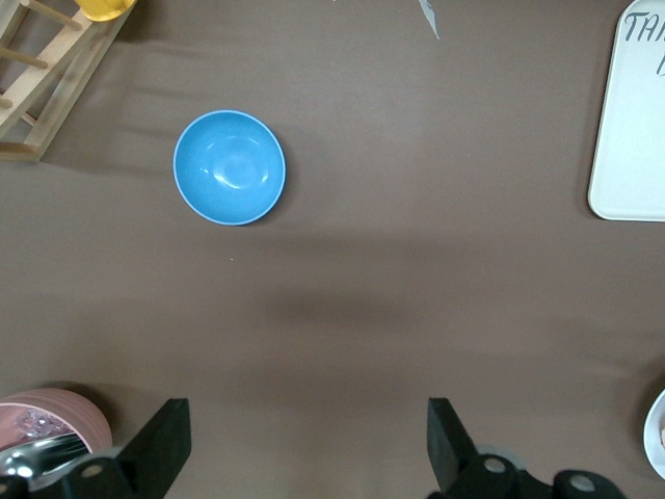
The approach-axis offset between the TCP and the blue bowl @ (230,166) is 37.0 centimeters.
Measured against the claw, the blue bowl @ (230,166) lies left.
